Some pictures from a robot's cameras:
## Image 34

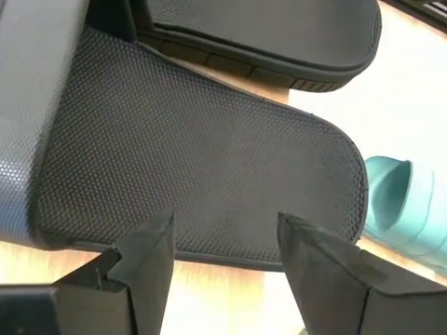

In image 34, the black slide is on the right.
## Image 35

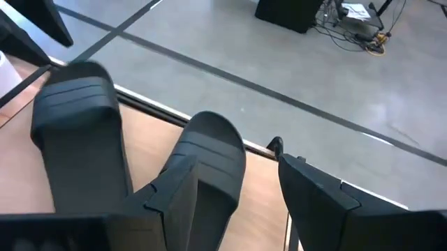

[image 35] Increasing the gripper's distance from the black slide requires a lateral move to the right.
